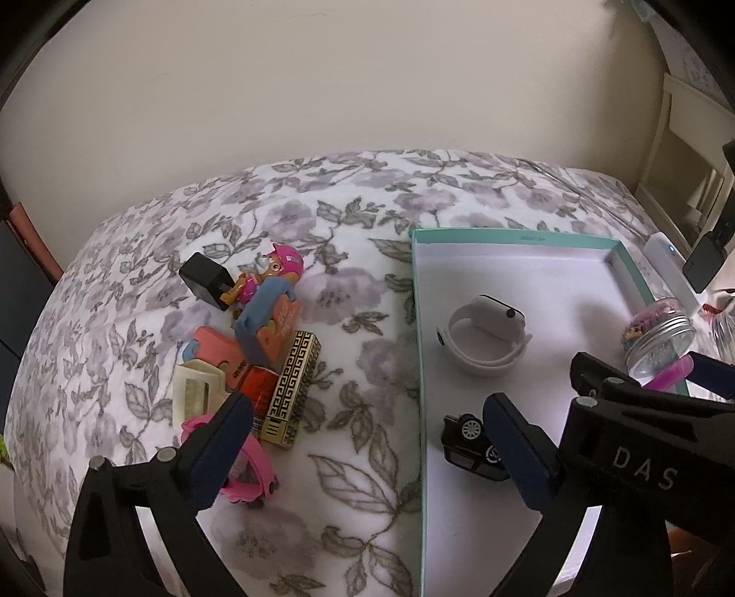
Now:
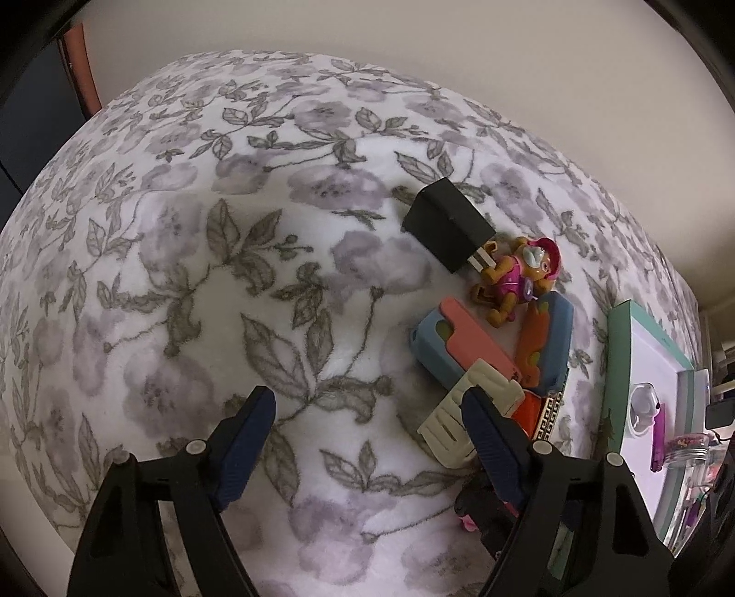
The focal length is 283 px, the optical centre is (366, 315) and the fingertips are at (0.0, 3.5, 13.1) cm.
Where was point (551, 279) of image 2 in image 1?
[287, 273]
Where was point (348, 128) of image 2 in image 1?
[180, 245]
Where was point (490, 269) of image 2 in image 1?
[224, 294]
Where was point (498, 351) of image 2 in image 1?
[228, 346]
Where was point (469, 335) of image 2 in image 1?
[206, 346]
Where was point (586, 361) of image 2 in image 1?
[376, 319]
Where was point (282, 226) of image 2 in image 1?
[137, 328]
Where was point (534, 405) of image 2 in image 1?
[259, 376]
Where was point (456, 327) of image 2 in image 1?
[201, 344]
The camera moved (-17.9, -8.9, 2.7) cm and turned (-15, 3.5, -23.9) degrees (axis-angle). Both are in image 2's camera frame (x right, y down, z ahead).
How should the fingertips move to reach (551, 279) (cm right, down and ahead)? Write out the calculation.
Match in image 1: (287, 273)
Lens distortion: too large to triangulate
Depth by eye ~ 17.0 cm
Right of the camera ~ 13.2 cm
Down from the camera ~ -2.6 cm
From the fingertips = (right, down, depth) - fingertips = (13.2, -2.6, 17.0) - (0.0, 3.5, 13.1) = (13.2, -6.1, 3.9) cm
If I closed now, would that point be between the fingertips? no
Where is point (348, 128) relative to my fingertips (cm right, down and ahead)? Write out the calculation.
Match in image 1: (180, 245)
Lens distortion: too large to triangulate
Depth by eye ~ 22.9 cm
Right of the camera ~ -1.7 cm
Down from the camera ~ -18.1 cm
From the fingertips = (right, down, depth) - fingertips = (-1.7, -18.1, 22.9) - (0.0, 3.5, 13.1) = (-1.7, -21.6, 9.8) cm
If I closed now, would that point be between the fingertips? no
